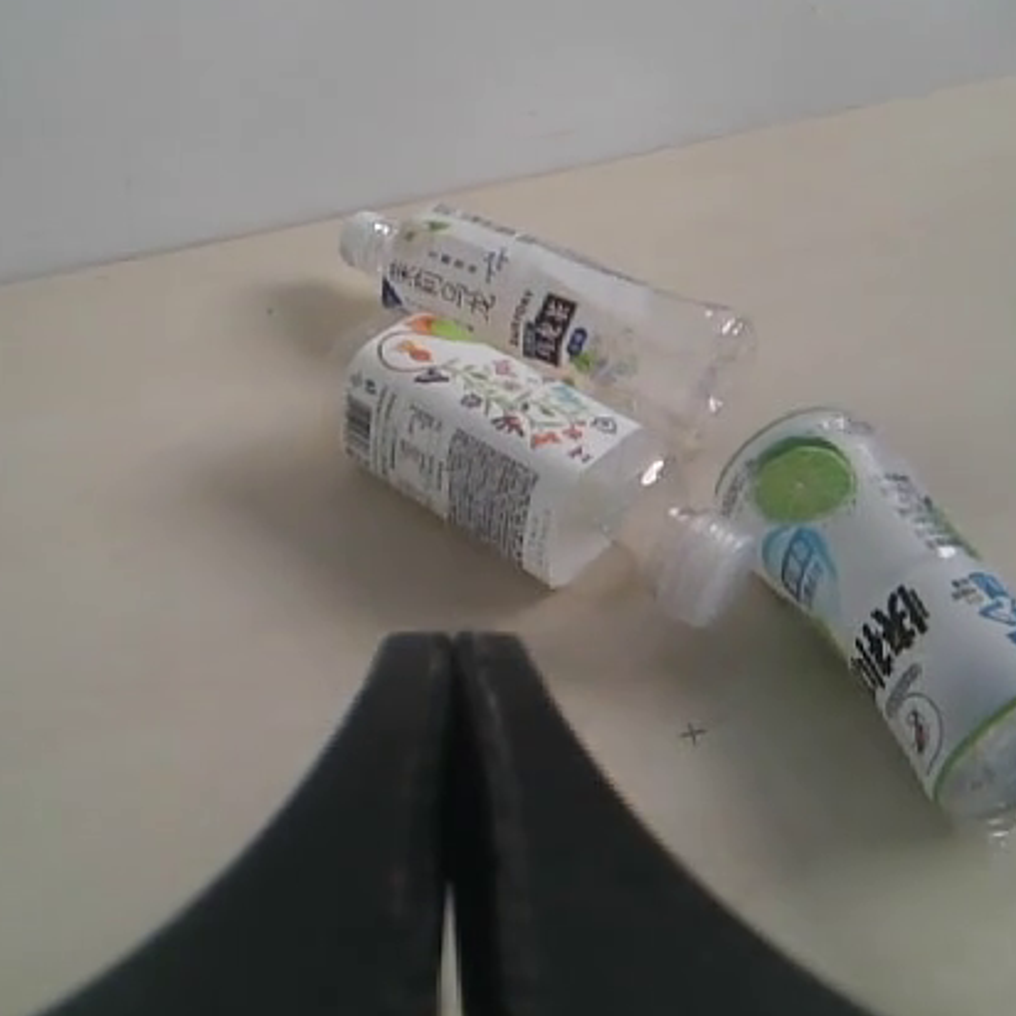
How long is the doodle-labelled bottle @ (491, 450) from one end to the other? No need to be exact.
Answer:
17 cm.
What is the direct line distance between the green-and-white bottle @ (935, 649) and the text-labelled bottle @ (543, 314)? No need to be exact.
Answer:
22 cm.
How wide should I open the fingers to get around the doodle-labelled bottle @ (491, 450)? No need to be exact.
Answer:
7 cm.
